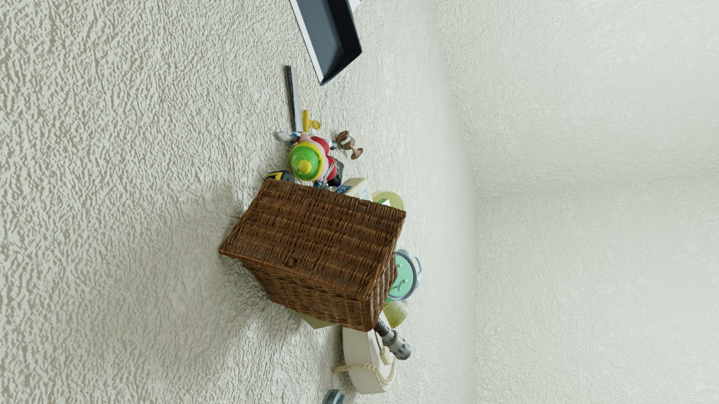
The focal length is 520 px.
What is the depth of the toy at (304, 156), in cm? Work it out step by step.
Edge pixels: (276, 133), (341, 181)
True size parallel to the image plane ≈ 15.8 cm
Size in the image = sqrt((341 - 276)^2 + (181 - 133)^2) = 81 px
Distance = focal length * true size / size in the image = 520 * 15.8 / 81 = 101.4 cm
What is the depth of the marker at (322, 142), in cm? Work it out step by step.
Edge pixels: (310, 138), (337, 145)
True size parallel to the image plane ≈ 6.1 cm
Size in the image = sqrt((337 - 310)^2 + (145 - 138)^2) = 28 px
Distance = focal length * true size / size in the image = 520 * 6.1 / 28 = 113.3 cm
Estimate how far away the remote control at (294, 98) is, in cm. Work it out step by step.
Edge pixels: (291, 65), (297, 132)
True size parallel to the image plane ≈ 13.7 cm
Size in the image = sqrt((297 - 291)^2 + (132 - 65)^2) = 67 px
Distance = focal length * true size / size in the image = 520 * 13.7 / 67 = 106.3 cm
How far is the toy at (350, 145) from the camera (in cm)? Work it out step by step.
Edge pixels: (339, 133), (358, 156)
True size parallel to the image plane ≈ 7.7 cm
Size in the image = sqrt((358 - 339)^2 + (156 - 133)^2) = 30 px
Distance = focal length * true size / size in the image = 520 * 7.7 / 30 = 133.5 cm
